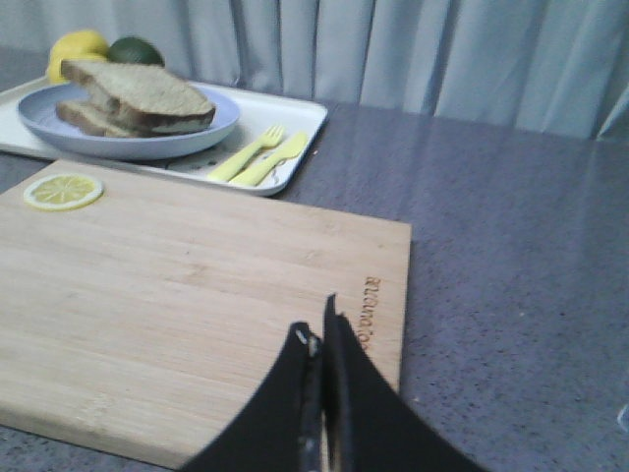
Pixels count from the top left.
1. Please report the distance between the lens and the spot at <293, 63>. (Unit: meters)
Approximately 0.722 m.
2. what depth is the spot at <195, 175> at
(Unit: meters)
Depth: 0.480 m.
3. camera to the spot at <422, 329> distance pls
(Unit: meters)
Somewhere near 0.327 m.
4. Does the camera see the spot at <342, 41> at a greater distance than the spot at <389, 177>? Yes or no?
Yes
